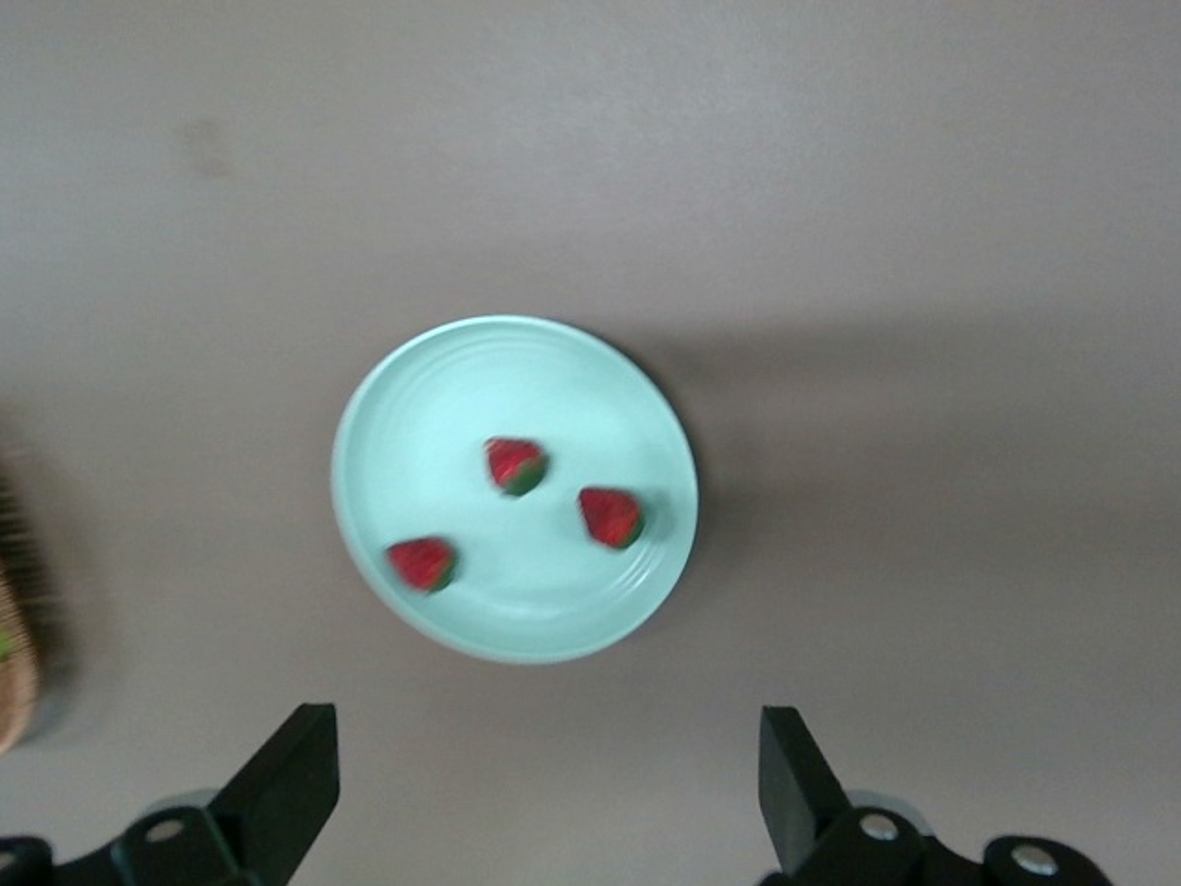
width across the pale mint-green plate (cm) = 19.7
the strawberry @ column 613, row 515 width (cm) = 3.1
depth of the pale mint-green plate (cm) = 41.9
